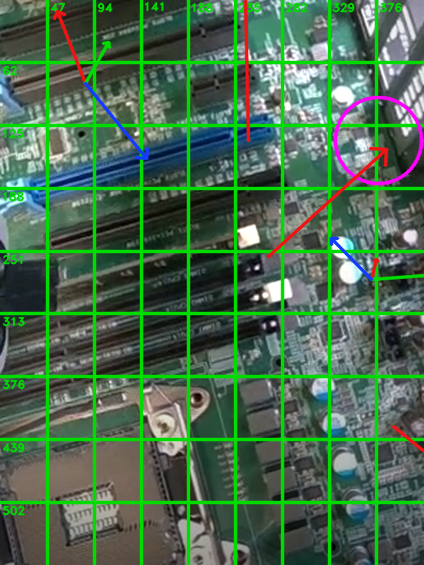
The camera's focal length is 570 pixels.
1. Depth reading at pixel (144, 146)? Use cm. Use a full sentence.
Pixel (144, 146) lies at roughly 21.4cm from the camera.
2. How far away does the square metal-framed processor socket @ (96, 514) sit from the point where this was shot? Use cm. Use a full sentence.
The z-distance from the camera to the square metal-framed processor socket @ (96, 514) is 21.1cm.
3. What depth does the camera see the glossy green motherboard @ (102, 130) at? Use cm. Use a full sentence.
The distance from the camera to the glossy green motherboard @ (102, 130) is 21.6cm.
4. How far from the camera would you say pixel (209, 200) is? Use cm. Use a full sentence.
The z-distance from the camera to pixel (209, 200) is 20.0cm.
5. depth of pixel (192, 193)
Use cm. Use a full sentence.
From the lens, pixel (192, 193) is about 20.0cm away.
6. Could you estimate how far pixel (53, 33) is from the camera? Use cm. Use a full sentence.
Relative to the camera, pixel (53, 33) sits at a depth of 21.2cm.
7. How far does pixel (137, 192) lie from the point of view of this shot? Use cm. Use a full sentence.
The distance between the lens and pixel (137, 192) is 21.4cm.
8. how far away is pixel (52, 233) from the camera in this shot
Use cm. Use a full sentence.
Pixel (52, 233) appears at a camera distance of 20.6cm.
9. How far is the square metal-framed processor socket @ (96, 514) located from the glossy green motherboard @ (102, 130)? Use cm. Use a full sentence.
distance from the square metal-framed processor socket @ (96, 514) to the glossy green motherboard @ (102, 130) is roughly 14.1cm
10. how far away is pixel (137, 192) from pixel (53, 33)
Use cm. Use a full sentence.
From pixel (53, 33) to pixel (137, 192) it is 6.9cm.
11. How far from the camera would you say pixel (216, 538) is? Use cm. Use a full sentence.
In camera coordinates, pixel (216, 538) has a depth of 20.3cm.
